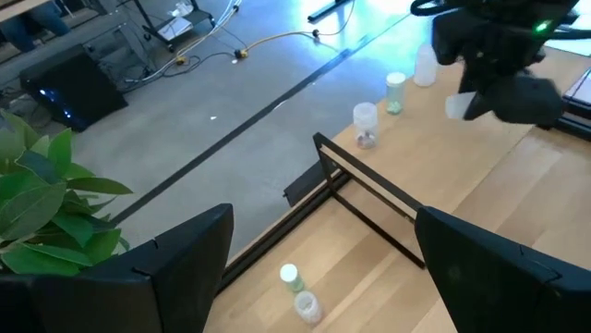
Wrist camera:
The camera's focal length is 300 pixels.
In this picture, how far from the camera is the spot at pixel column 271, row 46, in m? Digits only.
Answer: 2.650
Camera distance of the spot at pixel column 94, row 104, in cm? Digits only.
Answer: 241.5
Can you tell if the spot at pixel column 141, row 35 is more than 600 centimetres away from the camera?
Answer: no
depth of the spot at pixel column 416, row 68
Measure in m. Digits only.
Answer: 0.480
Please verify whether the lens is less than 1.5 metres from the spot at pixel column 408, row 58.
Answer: no
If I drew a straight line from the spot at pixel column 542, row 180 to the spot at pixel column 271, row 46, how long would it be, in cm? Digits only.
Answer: 250.1
